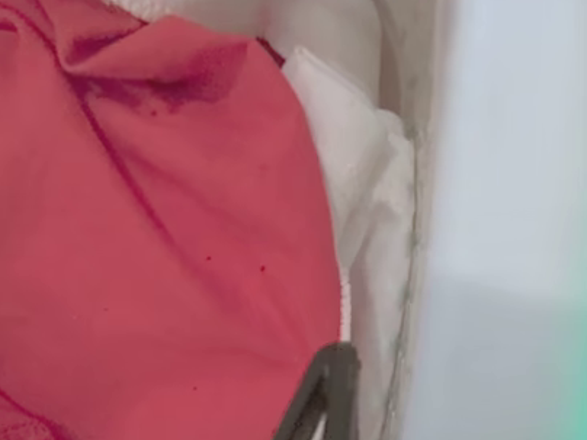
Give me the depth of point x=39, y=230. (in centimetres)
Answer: 17cm
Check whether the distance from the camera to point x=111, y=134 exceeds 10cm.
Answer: yes
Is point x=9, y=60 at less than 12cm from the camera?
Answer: no
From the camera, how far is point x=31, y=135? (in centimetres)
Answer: 17cm
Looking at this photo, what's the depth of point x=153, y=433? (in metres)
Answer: 0.18m
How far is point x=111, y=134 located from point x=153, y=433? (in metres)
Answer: 0.07m
